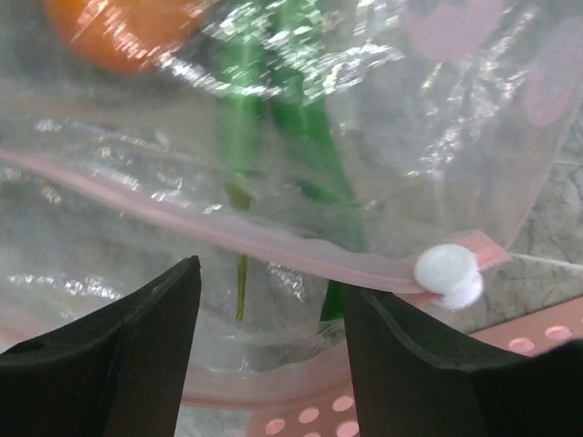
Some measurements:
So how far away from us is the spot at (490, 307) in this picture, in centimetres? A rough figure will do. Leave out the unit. 19
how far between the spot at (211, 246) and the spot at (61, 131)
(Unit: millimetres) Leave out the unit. 77
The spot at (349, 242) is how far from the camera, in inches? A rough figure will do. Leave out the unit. 7
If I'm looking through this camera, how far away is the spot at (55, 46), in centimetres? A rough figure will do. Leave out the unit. 17
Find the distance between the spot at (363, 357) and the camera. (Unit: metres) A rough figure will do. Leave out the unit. 0.11
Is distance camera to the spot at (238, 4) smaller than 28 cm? yes
